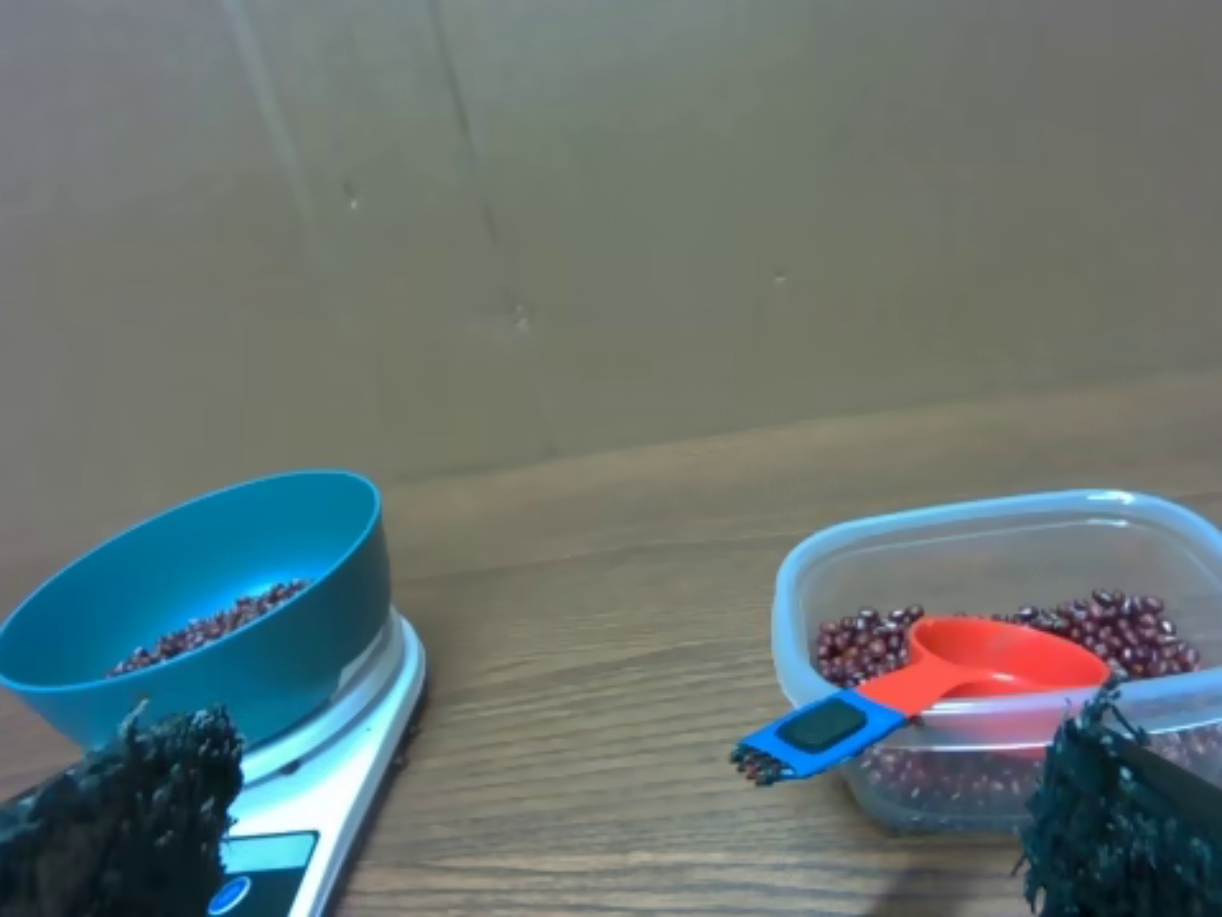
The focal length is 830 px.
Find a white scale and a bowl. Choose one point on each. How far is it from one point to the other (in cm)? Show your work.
White scale: at (314, 775), depth ≈ 34.8 cm
Bowl: at (286, 526), depth ≈ 44.5 cm
Offset across the image ≈ 11.1 cm
Depth offset = 44.5 - 34.8 = 9.7 cm
Distance = sqrt(offset across the image^2 + depth offset^2) = sqrt(11.1^2 + 9.7^2) = 14.7 cm
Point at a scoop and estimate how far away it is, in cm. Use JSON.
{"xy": [983, 658], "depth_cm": 28.2}
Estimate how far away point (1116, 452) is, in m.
0.491
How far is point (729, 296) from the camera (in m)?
0.591
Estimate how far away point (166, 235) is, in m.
0.622
